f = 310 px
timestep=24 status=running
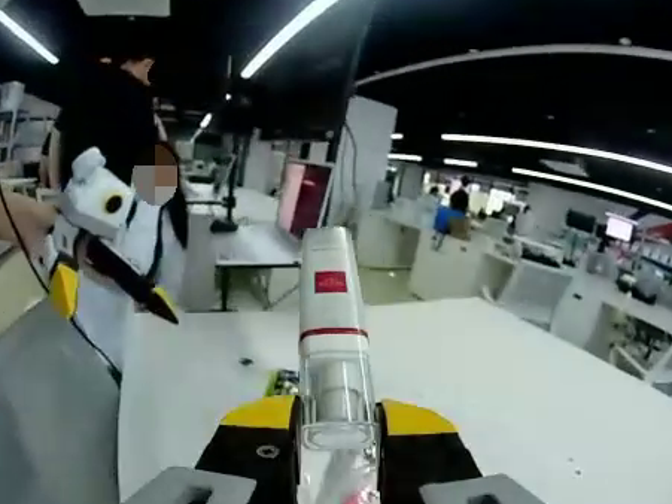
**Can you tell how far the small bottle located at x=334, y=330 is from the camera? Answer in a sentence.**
From where the picture was taken, the small bottle located at x=334, y=330 is about 0.123 m away.

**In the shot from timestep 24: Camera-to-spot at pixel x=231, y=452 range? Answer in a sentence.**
In camera coordinates, the spot at pixel x=231, y=452 has a depth of 0.066 m.

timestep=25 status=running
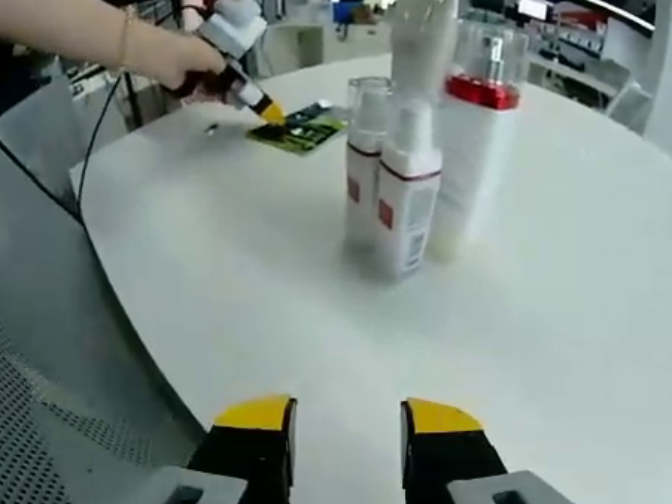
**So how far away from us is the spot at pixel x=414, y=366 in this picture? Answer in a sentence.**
Seen from the camera, the spot at pixel x=414, y=366 lies at a depth of 0.169 m.

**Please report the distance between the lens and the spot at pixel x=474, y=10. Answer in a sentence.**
From the look of it, the spot at pixel x=474, y=10 is 3.789 m from the camera.

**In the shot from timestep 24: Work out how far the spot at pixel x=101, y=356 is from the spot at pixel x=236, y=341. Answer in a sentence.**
The direct distance between the spot at pixel x=101, y=356 and the spot at pixel x=236, y=341 works out to 0.281 m.

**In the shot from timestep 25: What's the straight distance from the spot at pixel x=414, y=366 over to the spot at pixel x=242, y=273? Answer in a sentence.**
Measured in 3D, the distance from the spot at pixel x=414, y=366 to the spot at pixel x=242, y=273 is 0.136 m.

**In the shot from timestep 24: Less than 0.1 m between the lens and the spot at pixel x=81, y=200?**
Nope

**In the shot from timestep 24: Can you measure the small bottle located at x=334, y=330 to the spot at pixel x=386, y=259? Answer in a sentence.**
The distance separating the small bottle located at x=334, y=330 and the spot at pixel x=386, y=259 is roughly 4.156 m.

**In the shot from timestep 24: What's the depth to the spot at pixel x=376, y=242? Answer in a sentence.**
Relative to the camera, the spot at pixel x=376, y=242 sits at a depth of 4.229 m.

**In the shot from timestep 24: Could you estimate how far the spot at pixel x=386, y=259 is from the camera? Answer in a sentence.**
The range from the camera to the spot at pixel x=386, y=259 is 4.222 m.

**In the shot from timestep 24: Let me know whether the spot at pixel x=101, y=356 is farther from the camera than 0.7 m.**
Nope

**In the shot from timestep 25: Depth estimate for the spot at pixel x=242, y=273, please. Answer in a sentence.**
Along the camera's viewing axis, the spot at pixel x=242, y=273 is 0.224 m out.

